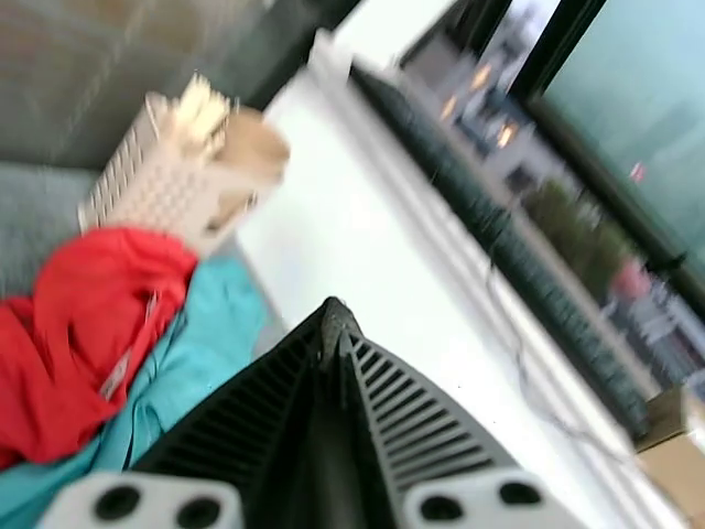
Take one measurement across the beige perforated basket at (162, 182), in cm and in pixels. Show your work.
Real span ≈ 15.3 cm
Edges: (112, 157), (269, 191)
Span in pixels = √((269 − 112)² + (191 − 157)²) = 161 px
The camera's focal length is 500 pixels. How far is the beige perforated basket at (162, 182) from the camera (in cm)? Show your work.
Distance from the camera = focal length × real span / span in pixels = 500 × 15.3 / 161 = 47.5 cm
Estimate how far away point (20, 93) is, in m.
0.50
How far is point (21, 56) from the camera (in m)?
0.47
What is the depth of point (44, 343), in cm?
35.8
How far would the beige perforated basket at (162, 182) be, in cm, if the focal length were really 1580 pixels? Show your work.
Distance from the camera = focal length × real span / span in pixels = 1580 × 15.3 / 161 = 150.1 cm
